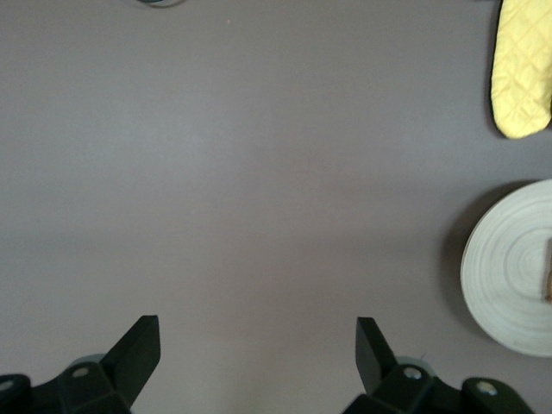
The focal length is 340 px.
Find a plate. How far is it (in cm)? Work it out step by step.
Pixel: (506, 259)
Edges: (506, 197), (506, 346)
Apparent span = 346 − 197 = 149 px
Physical span ≈ 26.0 cm
Distance from the camera = focal length × physical span ÷ apparent span = 340 × 26.0 ÷ 149 = 59.3 cm
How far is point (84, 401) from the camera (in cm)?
8.8
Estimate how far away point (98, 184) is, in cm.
59.0
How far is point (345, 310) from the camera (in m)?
0.608
